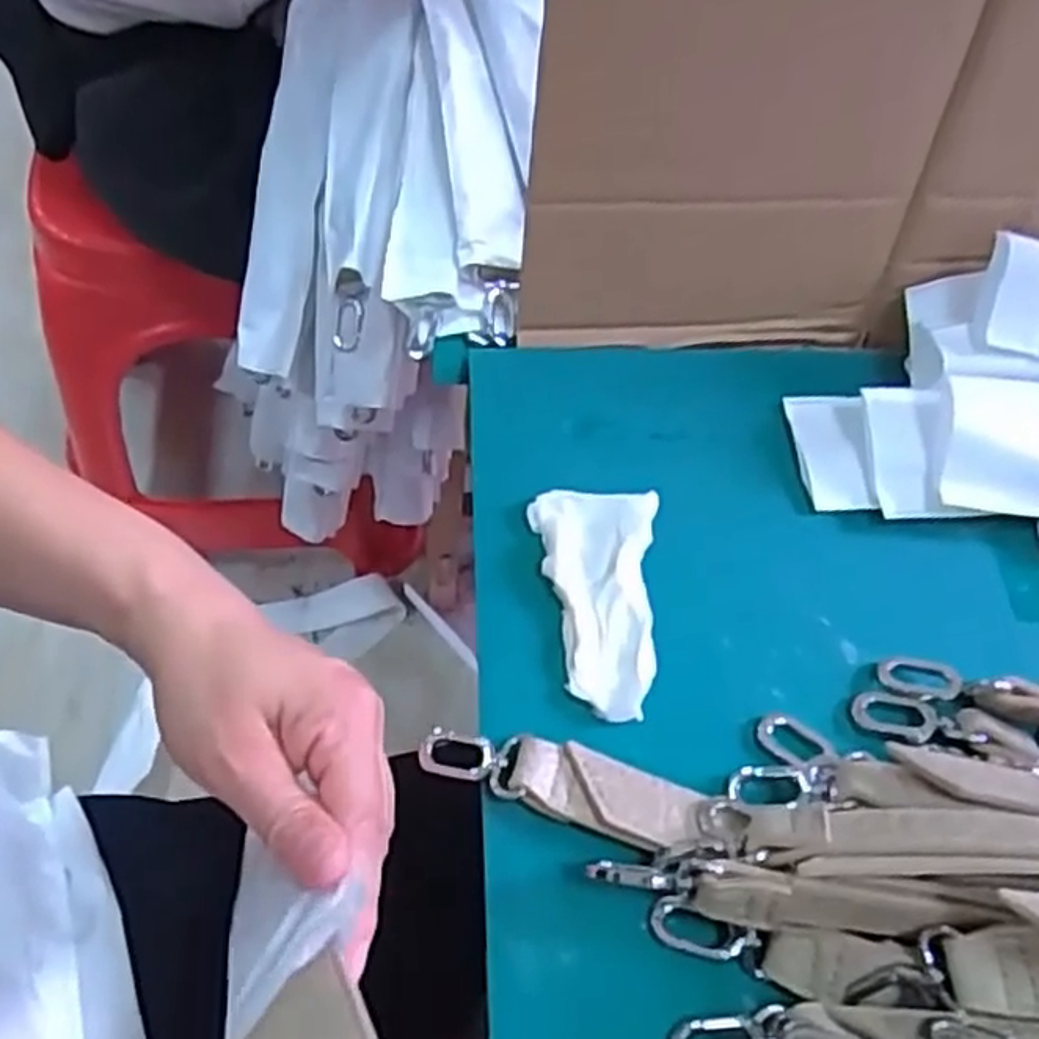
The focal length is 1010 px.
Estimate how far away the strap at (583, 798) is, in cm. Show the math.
Edge pixels: (430, 733), (702, 835)
Actual size ~ 10.1 cm
Size in the image = sqrt((702 - 430)**2 + (835 - 733)**2) = 290 px
Depth = focal length * actual size / size in the image = 1010 * 10.1 / 290 = 35.2 cm
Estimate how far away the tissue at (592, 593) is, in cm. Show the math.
Edge pixels: (598, 493), (598, 717)
Actual size ~ 8.7 cm
Size in the image = 717 - 493 = 224 px
Depth = focal length * actual size / size in the image = 1010 * 8.7 / 224 = 39.2 cm
